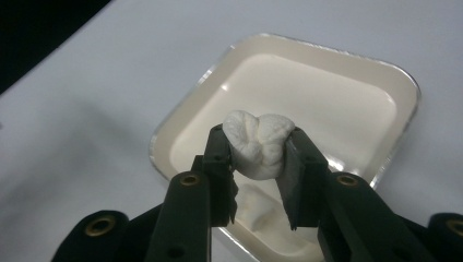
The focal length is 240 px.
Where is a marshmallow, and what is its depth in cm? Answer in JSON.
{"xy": [259, 143], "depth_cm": 9.5}
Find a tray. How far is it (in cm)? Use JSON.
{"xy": [407, 86], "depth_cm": 14.8}
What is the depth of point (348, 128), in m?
0.162
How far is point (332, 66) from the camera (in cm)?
18.5
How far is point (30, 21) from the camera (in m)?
0.495
